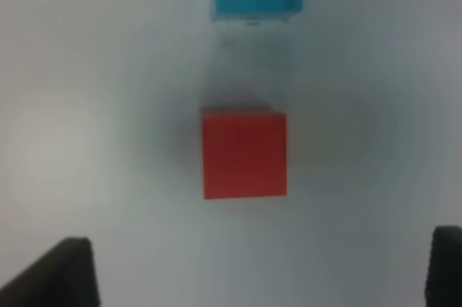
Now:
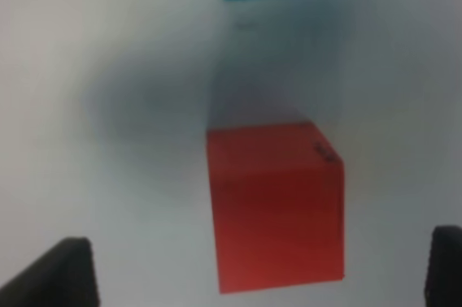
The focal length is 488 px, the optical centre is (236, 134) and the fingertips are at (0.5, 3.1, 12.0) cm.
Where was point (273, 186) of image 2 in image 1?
[242, 127]
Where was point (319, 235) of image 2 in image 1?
[269, 161]
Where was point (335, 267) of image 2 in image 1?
[280, 185]
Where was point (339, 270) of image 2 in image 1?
[283, 188]
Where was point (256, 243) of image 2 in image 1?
[230, 164]
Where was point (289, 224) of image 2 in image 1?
[251, 153]
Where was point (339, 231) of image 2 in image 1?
[282, 159]
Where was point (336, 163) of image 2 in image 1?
[281, 116]
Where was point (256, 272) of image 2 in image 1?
[229, 185]
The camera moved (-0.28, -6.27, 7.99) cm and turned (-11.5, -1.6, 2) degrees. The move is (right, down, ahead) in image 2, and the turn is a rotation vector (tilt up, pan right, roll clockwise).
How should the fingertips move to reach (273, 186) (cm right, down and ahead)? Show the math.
In image 1: (242, 127)
Lens distortion: small
Without the rotation = (242, 127) rotated by (11.5, 1.6, -2) degrees = (254, 27)
Parallax in y = 27 − 186 = -159 px
Pixels from centre = 27 − 134 = -107 px
Depth = (focal length × move down − pixels from centre × move ahead) ÷ parallax = (488 × (-6.27) − (-107) × 7.99) ÷ (-159) = (-3059.76 − (-854.93)) ÷ (-159) = -2204.83 ÷ (-159) = 13.9 cm
Right of the camera = (x − centre x) × depth ÷ focal length = (273 − 236) × 13.9 ÷ 488 = 1.1 cm
Down from the camera = (y − centre y) × depth ÷ focal length = (186 − 134) × 13.9 ÷ 488 = 1.5 cm
From the fingertips = (right, down, depth) − fingertips = (1.1, 1.5, 13.9) − (0.5, 3.1, 12.0) = (0.6, -1.6, 1.9) cm
Between the fingers? no
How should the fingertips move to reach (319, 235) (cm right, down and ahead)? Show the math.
In image 1: (269, 161)
Lens distortion: small
Without the rotation = (269, 161) rotated by (11.5, 1.6, -2) degrees = (282, 61)
Parallax in y = 61 − 235 = -174 px
Pixels from centre = 61 − 134 = -73 px
Depth = (focal length × move down − pixels from centre × move ahead) ÷ parallax = (488 × (-6.27) − (-73) × 7.99) ÷ (-174) = (-3059.76 − (-583.27)) ÷ (-174) = -2476.49 ÷ (-174) = 14.2 cm
Right of the camera = (x − centre x) × depth ÷ focal length = (319 − 236) × 14.2 ÷ 488 = 2.4 cm
Down from the camera = (y − centre y) × depth ÷ focal length = (235 − 134) × 14.2 ÷ 488 = 2.9 cm
From the fingertips = (right, down, depth) − fingertips = (2.4, 2.9, 14.2) − (0.5, 3.1, 12.0) = (1.9, -0.2, 2.2) cm
Between the fingers? no
